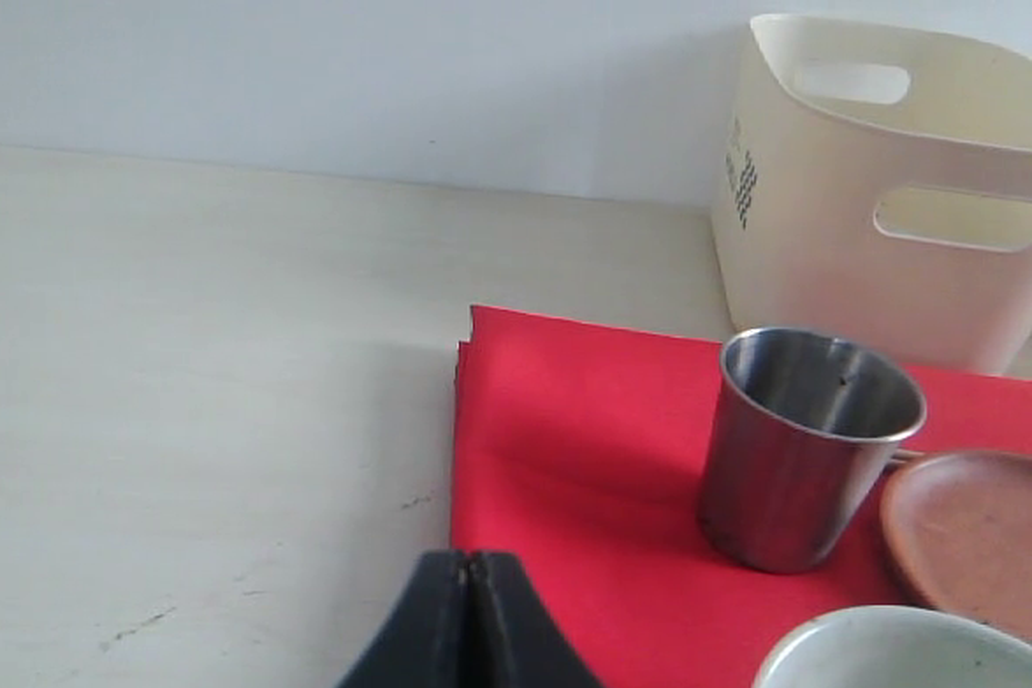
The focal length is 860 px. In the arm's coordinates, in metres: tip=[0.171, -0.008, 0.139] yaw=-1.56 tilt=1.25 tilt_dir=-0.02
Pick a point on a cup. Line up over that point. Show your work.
Cup: pixel (802, 447)
Where the gripper would land: below the image
Error right in the image ≈ 0.129 m
Error up in the image ≈ 0.159 m
Image right, in the arm's axes = (cos(yaw), sin(yaw)) = (cos(-1.56), sin(-1.56)) = (0.011, -1.000)
Image up, in the arm's axes = (-sin(yaw), cos(yaw)) = (1.000, 0.011)
Move = error right × image right + error up × image up = 0.129 × (0.011, -1.000) + 0.159 × (1.000, 0.011) = (0.160, -0.127) m
Target = tip + move = (0.171, -0.008) + (0.160, -0.127) = (0.331, -0.135) m
Distance to move = √(0.160² + (-0.127)²) = 0.204 m
Already lined up (within 0.02 m)? 0.204 ≥ 0.02, so no
